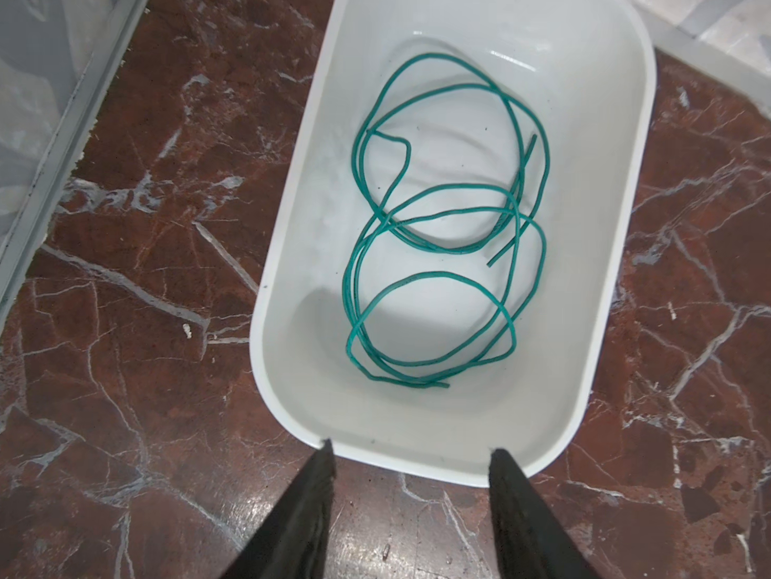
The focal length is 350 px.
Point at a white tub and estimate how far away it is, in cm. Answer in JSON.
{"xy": [516, 12], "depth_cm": 19.9}
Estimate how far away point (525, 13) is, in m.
0.198
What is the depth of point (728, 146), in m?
0.256
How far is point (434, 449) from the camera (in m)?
0.178
